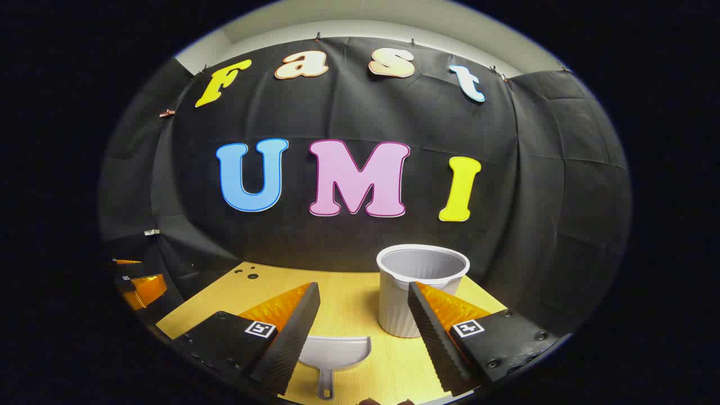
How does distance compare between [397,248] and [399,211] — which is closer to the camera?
[397,248]

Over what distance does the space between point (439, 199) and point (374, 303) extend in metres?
0.512

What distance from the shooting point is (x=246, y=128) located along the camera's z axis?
0.552 meters

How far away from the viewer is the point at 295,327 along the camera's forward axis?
7.4 centimetres

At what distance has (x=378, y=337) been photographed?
0.362 m

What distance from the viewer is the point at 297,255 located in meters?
0.709

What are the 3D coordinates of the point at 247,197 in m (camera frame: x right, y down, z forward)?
(-0.453, -0.042, 0.614)

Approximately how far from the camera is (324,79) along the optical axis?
54.0cm

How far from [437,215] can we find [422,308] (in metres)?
0.658

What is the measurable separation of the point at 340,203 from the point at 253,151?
1.385ft

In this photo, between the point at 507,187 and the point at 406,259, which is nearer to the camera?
the point at 406,259

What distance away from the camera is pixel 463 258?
14.62 inches

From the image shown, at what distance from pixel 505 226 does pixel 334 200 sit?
0.898 m

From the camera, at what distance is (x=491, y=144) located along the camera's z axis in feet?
2.107

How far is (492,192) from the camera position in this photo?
69.1cm

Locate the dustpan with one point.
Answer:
[332,352]

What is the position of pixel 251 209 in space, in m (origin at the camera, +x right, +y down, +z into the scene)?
(-0.441, 0.012, 0.628)
